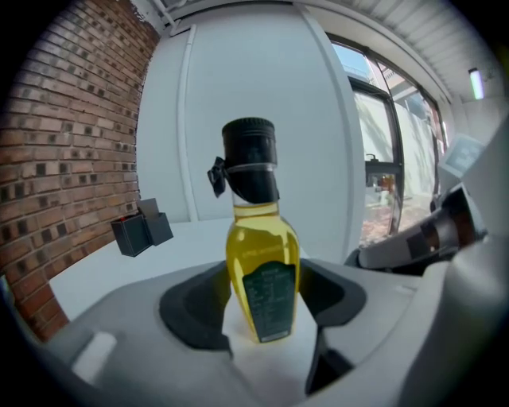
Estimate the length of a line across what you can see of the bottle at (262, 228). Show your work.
Physical span: about 4.9 cm
Opposite edges: (228, 235), (288, 223)
Apparent span = sqrt((288 - 228)^2 + (235 - 223)^2) = 61 px
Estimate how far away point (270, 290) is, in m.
0.085
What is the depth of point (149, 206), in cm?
34.8
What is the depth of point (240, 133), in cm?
8.2
